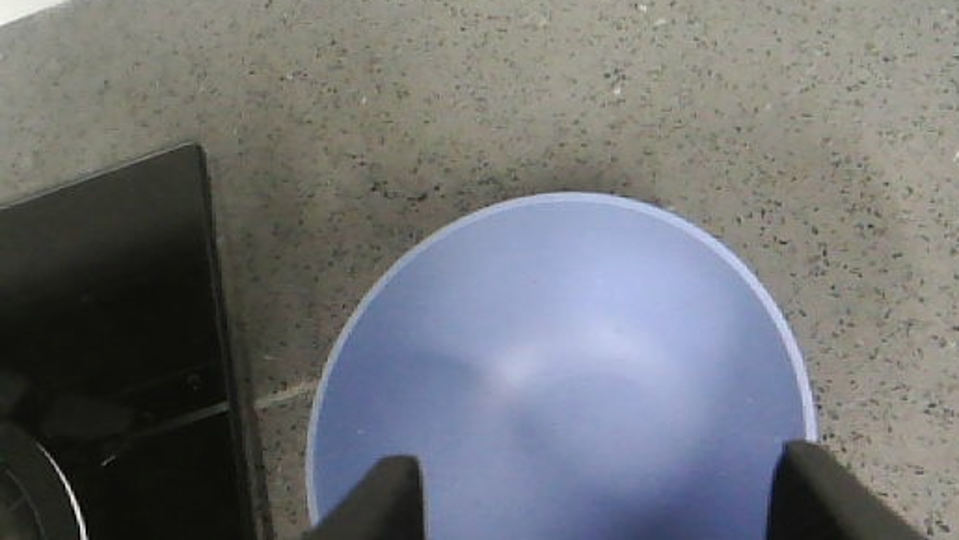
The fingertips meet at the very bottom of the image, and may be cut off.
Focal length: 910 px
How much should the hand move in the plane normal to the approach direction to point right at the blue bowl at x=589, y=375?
Left by 0.3 cm, down by 8.4 cm.

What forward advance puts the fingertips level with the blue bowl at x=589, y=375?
About 20.2 cm.

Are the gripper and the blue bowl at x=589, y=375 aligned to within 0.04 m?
no

